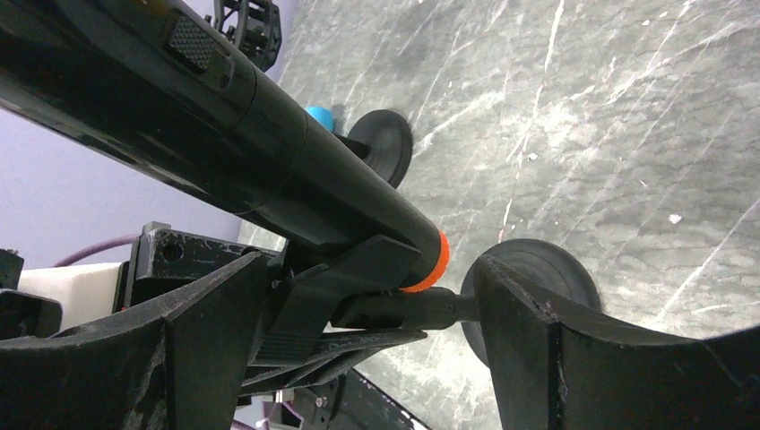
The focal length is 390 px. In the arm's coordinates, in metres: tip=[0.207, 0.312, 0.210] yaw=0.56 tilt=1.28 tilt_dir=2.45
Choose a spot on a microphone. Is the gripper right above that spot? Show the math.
Microphone: at (269, 152)
Where the gripper would land: (372, 261)
Offset right in the picture ~ 0.017 m (measured parallel to the ground, though from here the point appears left of the landing spot)
Offset up in the picture ~ 0.023 m
Picture right, in the arm's axes = (cos(yaw), sin(yaw)) = (cos(0.56), sin(0.56)) = (0.847, 0.531)
Picture up, in the arm's axes = (-sin(yaw), cos(yaw)) = (-0.531, 0.847)
Move = offset right * picture right + offset up * picture up = 0.017 * (0.847, 0.531) + 0.023 * (-0.531, 0.847) = (0.002, 0.029) m
Target = tip + move = (0.207, 0.312) + (0.002, 0.029) = (0.209, 0.341) m
Length of the move = sqrt(0.002**2 + 0.029**2) = 0.029 m
Lined up (within 0.02 m)? 0.029 >= 0.02, so no
